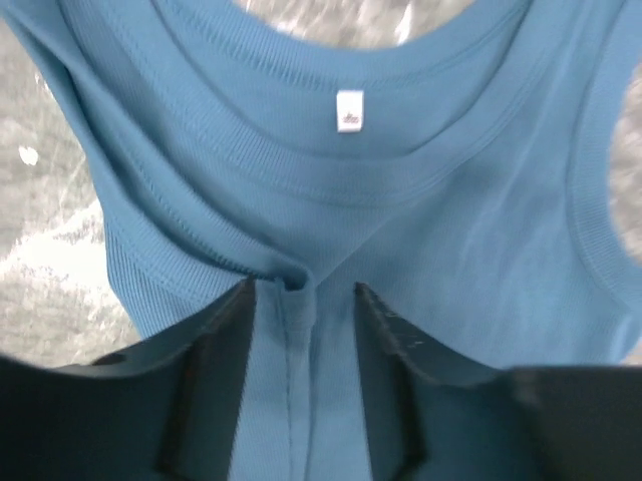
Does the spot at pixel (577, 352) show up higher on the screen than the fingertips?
No.

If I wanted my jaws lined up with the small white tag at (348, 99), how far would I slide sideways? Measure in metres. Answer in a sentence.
Laterally, the small white tag at (348, 99) lies away from the gripper tips by 0.018 metres right.

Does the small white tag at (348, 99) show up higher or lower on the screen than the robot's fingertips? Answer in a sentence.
In the photo, the small white tag at (348, 99) appears higher than the robot's fingertips.

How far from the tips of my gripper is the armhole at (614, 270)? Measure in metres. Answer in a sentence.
The distance separating the armhole at (614, 270) from the fingertips is 0.185 metres.

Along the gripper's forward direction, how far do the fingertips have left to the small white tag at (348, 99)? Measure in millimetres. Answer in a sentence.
Along the tool axis, the small white tag at (348, 99) sits beyond the tool tip by 78 millimetres.

